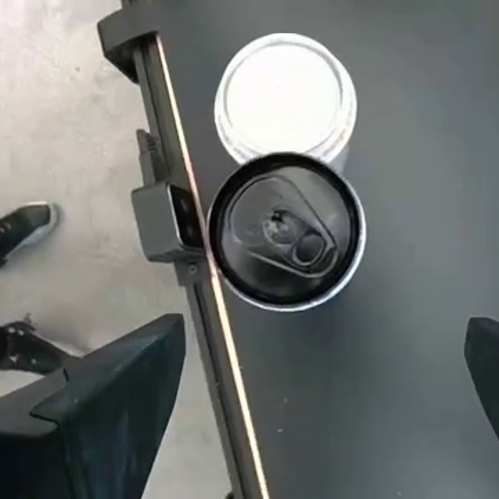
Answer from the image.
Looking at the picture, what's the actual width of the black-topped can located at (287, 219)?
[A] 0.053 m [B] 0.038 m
[A] 0.053 m
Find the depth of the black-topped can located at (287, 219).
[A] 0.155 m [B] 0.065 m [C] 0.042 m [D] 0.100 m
[A] 0.155 m
